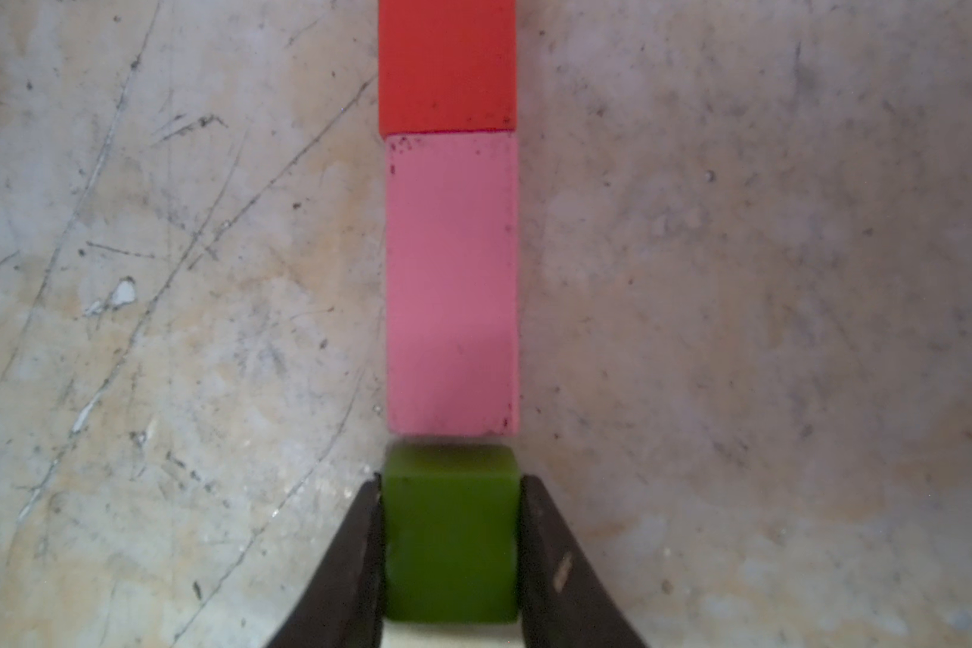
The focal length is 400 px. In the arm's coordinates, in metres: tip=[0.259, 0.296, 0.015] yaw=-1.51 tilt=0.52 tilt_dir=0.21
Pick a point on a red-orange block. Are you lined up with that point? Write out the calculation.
Red-orange block: at (447, 32)
Where the gripper would land: (447, 515)
Error right in the picture: about 0.001 m
Error up in the picture: about 0.100 m
Picture right, in the arm's axes = (cos(yaw), sin(yaw)) = (cos(-1.51), sin(-1.51)) = (0.061, -0.998)
Picture up, in the arm's axes = (-sin(yaw), cos(yaw)) = (0.998, 0.061)
Move = error right * picture right + error up * picture up = 0.001 * (0.061, -0.998) + 0.100 * (0.998, 0.061) = (0.100, 0.005) m
New position = tip + move = (0.259, 0.296) + (0.100, 0.005) = (0.359, 0.301) m
Distance to move = sqrt(0.100^2 + 0.005^2) = 0.100 m
Lined up (within 0.02 m)? 0.100 >= 0.02, so no
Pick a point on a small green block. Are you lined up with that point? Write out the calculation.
Small green block: at (450, 543)
Where the gripper would land: (447, 515)
Error right in the picture: about 0.002 m
Error up in the picture: about -0.002 m
Picture right, in the arm's axes = (cos(yaw), sin(yaw)) = (cos(-1.51), sin(-1.51)) = (0.061, -0.998)
Picture up, in the arm's axes = (-sin(yaw), cos(yaw)) = (0.998, 0.061)
Move = error right * picture right + error up * picture up = 0.002 * (0.061, -0.998) + (-0.002) * (0.998, 0.061) = (-0.002, -0.002) m
New position = tip + move = (0.259, 0.296) + (-0.002, -0.002) = (0.257, 0.294) m
Distance to move = sqrt((-0.002)^2 + (-0.002)^2) = 0.003 m
Lined up (within 0.02 m)? 0.003 < 0.02, so yes
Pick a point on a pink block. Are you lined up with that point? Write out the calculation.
Pink block: at (454, 282)
Where the gripper would land: (447, 515)
Error right in the picture: about 0.003 m
Error up in the picture: about 0.051 m
Picture right, in the arm's axes = (cos(yaw), sin(yaw)) = (cos(-1.51), sin(-1.51)) = (0.061, -0.998)
Picture up, in the arm's axes = (-sin(yaw), cos(yaw)) = (0.998, 0.061)
Move = error right * picture right + error up * picture up = 0.003 * (0.061, -0.998) + 0.051 * (0.998, 0.061) = (0.051, 0.000) m
New position = tip + move = (0.259, 0.296) + (0.051, 0.000) = (0.310, 0.296) m
Distance to move = sqrt(0.051^2 + 0.000^2) = 0.051 m
Lined up (within 0.02 m)? 0.051 >= 0.02, so no
